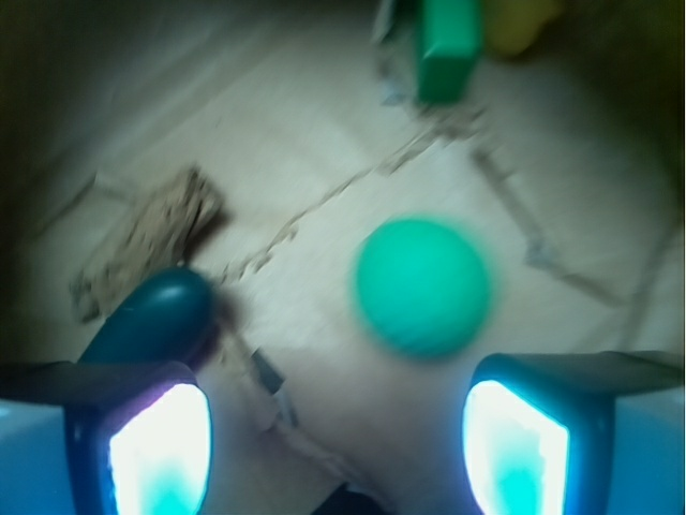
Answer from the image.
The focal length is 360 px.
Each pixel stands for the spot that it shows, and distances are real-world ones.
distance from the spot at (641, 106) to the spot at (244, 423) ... 7.0 inches
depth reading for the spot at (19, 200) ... 5.1 inches
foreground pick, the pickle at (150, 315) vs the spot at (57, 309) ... the pickle at (150, 315)
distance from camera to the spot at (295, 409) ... 4.5 inches
